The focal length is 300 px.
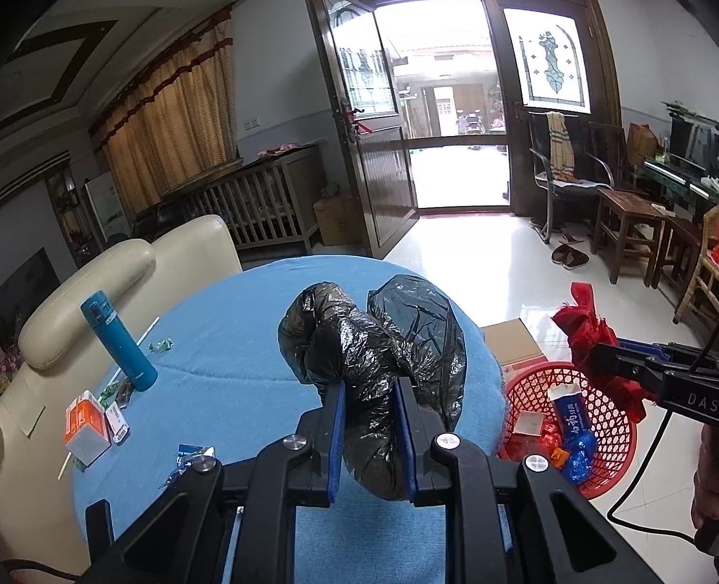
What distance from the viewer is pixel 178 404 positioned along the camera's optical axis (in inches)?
16.66

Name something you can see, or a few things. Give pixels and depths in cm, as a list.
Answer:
- black bag [366,360]: 12.0 cm
- blue table [232,356]: 50.9 cm

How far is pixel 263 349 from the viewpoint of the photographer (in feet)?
1.667

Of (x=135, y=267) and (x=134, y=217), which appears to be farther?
(x=134, y=217)

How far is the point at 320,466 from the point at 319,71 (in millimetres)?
2755

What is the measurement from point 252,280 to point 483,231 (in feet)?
6.390

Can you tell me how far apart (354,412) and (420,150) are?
2.649 metres

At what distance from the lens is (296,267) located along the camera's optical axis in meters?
0.776

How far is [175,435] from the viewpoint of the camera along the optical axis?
14.32 inches

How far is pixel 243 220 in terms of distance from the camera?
228.3 centimetres

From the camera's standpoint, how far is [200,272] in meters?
0.919

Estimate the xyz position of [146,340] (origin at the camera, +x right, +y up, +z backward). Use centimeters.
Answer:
(-57.8, -12.1, -63.6)

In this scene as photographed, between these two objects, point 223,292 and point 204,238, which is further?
point 204,238

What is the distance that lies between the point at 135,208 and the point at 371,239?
3.722 metres

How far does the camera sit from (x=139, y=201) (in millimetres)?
3171

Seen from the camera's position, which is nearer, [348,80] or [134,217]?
[348,80]

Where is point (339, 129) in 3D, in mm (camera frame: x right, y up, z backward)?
(-120, 939, -1507)

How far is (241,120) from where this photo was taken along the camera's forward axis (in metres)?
2.401
